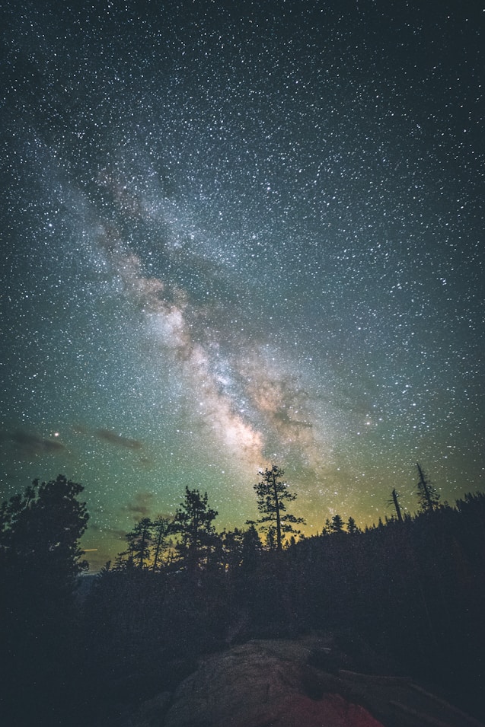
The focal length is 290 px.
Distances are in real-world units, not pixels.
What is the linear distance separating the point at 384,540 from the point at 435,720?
100ft

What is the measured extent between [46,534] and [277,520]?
61.3 feet

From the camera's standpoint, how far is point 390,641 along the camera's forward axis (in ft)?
74.3

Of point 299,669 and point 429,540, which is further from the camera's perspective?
point 429,540

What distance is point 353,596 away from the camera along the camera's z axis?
31308mm

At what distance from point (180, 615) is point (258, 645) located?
12.7 m

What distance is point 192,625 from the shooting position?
2743cm

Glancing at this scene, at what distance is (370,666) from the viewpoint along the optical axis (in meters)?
19.1

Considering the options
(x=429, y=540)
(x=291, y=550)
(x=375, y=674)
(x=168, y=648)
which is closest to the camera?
(x=375, y=674)

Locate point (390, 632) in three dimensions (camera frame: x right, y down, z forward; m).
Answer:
(12.42, 22.83, 23.53)

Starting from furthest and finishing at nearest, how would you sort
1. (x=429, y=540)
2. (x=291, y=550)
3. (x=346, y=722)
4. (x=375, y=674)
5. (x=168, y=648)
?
(x=429, y=540), (x=291, y=550), (x=168, y=648), (x=375, y=674), (x=346, y=722)

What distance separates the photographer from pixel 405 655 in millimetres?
20631

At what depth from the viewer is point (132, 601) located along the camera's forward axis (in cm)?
3050

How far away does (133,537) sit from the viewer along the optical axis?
3887 centimetres

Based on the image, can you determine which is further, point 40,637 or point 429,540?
point 429,540

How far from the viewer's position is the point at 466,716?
14395 mm

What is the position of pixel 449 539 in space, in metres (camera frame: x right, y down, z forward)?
(26.82, 23.33, 36.61)

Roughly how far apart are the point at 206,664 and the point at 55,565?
1200cm

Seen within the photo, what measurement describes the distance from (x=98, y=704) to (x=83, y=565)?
7.14 metres

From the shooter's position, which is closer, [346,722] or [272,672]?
[346,722]

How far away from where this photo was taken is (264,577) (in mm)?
28554

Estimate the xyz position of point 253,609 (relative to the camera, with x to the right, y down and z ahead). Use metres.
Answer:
(1.17, 25.26, 28.47)

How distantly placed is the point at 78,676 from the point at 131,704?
3545mm
